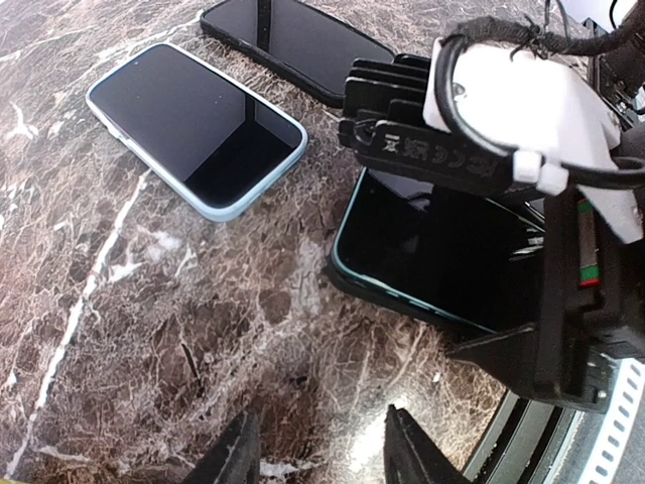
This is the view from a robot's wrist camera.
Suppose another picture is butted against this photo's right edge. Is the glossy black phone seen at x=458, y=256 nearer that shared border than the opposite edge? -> yes
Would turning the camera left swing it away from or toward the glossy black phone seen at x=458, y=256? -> away from
